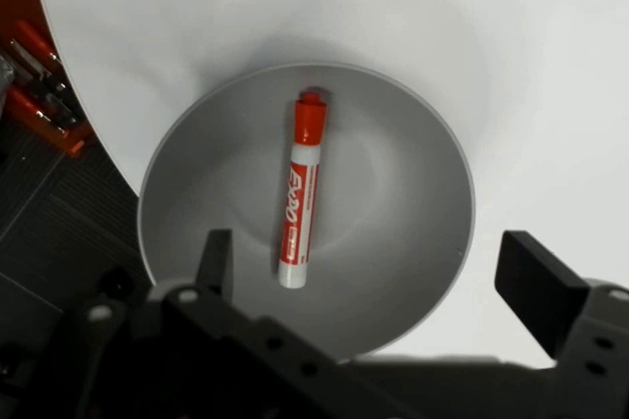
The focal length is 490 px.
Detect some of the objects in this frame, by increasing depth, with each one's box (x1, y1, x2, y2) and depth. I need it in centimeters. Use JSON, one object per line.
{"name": "red Expo marker", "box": [278, 91, 327, 289], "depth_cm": 27.0}
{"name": "gray bowl", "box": [138, 64, 474, 359], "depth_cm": 30.2}

